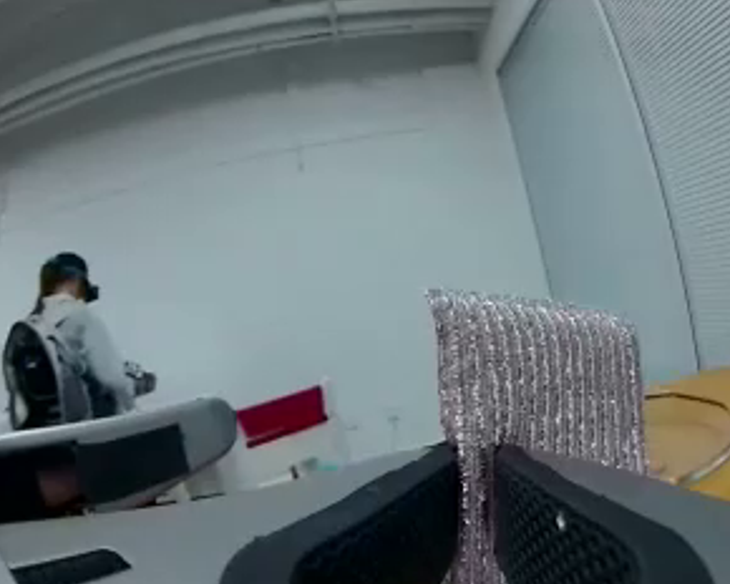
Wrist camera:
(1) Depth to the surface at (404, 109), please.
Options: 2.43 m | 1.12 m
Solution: 2.43 m
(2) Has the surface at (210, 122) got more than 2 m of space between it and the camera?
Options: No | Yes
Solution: Yes
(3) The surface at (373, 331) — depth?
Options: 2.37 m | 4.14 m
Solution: 2.37 m
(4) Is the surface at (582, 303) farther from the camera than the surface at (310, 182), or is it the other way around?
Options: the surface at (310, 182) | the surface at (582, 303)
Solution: the surface at (310, 182)
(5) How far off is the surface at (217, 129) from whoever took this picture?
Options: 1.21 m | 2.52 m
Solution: 2.52 m
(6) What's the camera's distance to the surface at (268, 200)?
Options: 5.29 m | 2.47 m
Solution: 2.47 m
